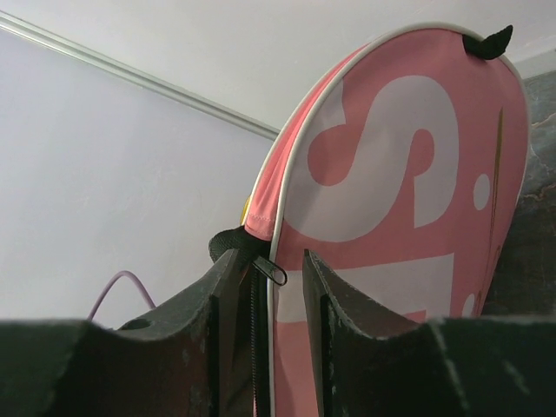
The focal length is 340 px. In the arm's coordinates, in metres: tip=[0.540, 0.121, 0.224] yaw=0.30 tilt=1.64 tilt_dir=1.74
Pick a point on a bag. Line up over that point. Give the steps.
Bag: pixel (393, 173)
Where the gripper would land: (272, 256)
Error right in the picture ≈ 0.038 m
Error up in the picture ≈ 0.051 m
Picture right, in the arm's axes = (cos(yaw), sin(yaw)) = (cos(0.30), sin(0.30)) = (0.955, 0.296)
Picture up, in the arm's axes = (-sin(yaw), cos(yaw)) = (-0.296, 0.955)
Move = error right × picture right + error up × picture up = 0.038 × (0.955, 0.296) + 0.051 × (-0.296, 0.955) = (0.021, 0.060) m
New position = tip + move = (0.540, 0.121) + (0.021, 0.060) = (0.561, 0.181) m
Distance to move = √(0.021² + 0.060²) = 0.064 m
Already lined up (within 0.02 m)? 0.064 ≥ 0.02, so no
